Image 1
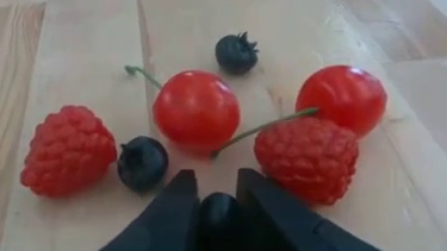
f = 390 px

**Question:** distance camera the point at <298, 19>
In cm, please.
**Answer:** 17.3 centimetres

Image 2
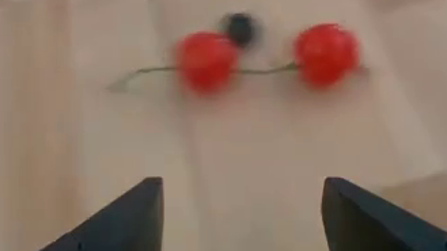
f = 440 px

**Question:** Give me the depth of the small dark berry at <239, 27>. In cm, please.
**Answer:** 19.2 centimetres

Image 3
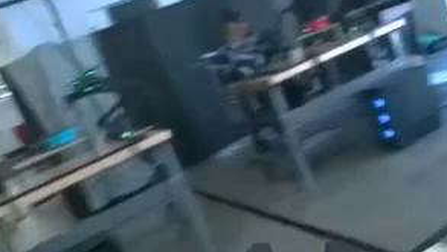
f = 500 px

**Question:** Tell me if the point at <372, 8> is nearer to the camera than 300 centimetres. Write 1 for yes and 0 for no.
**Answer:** 0

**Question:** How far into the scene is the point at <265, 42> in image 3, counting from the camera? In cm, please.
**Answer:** 411.5 centimetres

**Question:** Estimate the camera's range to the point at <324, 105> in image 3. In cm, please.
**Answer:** 387.4 centimetres

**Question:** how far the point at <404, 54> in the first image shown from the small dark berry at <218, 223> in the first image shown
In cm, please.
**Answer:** 11.0 centimetres

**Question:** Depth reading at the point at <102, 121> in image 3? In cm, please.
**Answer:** 380.4 centimetres

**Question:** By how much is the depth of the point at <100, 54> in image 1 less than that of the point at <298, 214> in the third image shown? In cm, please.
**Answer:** 320.2 centimetres

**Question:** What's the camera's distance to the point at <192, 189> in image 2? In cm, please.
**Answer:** 17.2 centimetres

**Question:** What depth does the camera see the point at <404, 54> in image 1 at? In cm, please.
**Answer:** 16.0 centimetres

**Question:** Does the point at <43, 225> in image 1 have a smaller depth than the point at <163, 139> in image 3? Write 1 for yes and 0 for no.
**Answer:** 1

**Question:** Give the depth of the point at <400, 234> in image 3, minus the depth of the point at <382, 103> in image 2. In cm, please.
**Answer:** 231.7 centimetres

